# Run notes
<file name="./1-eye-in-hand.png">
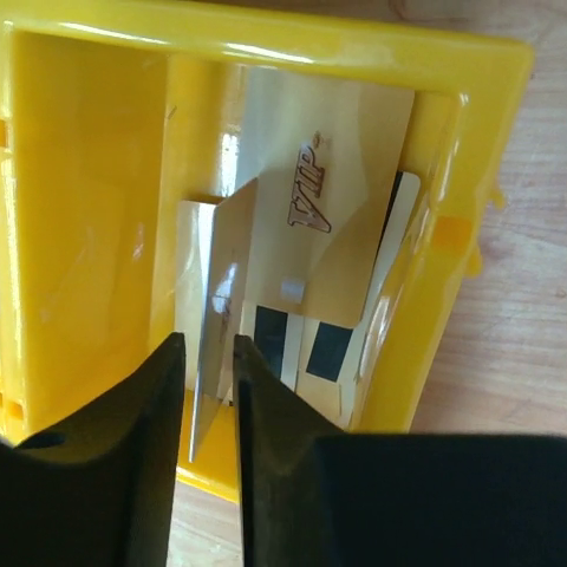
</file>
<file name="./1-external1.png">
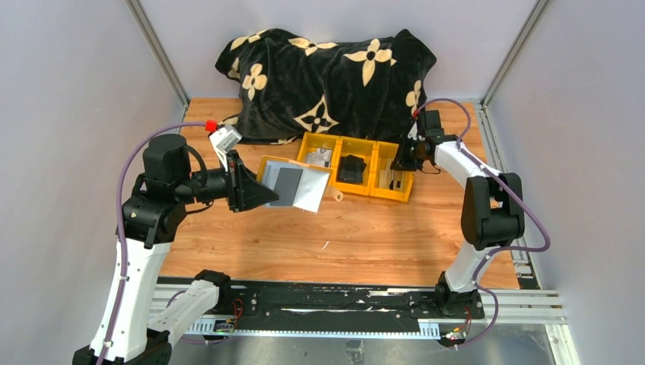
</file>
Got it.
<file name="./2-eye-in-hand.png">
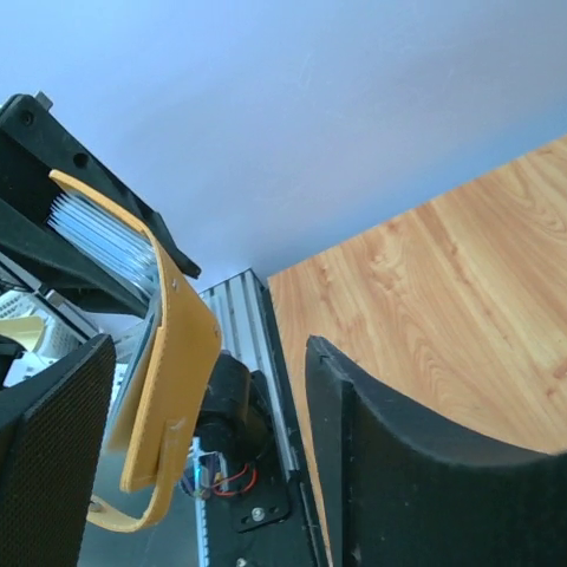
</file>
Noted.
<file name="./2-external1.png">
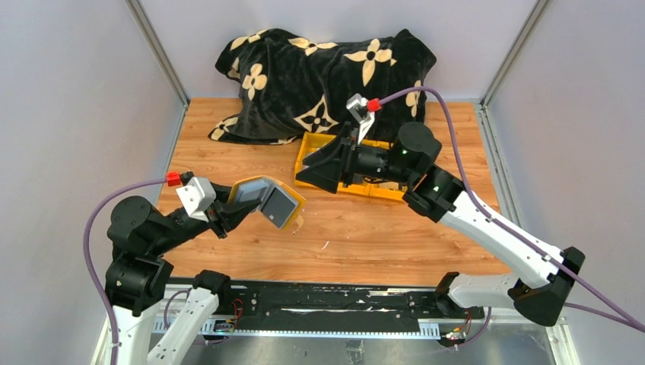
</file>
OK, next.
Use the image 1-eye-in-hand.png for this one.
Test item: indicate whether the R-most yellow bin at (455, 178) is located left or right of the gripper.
Should be right.
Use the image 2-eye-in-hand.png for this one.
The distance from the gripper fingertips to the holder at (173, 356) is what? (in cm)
The fingertips are 4.3 centimeters from the holder at (173, 356).
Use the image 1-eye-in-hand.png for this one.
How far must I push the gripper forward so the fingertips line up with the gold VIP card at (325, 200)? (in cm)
That'd be 5.2 centimeters.
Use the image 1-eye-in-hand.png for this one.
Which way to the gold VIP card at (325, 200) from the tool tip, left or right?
Right, no doubt.
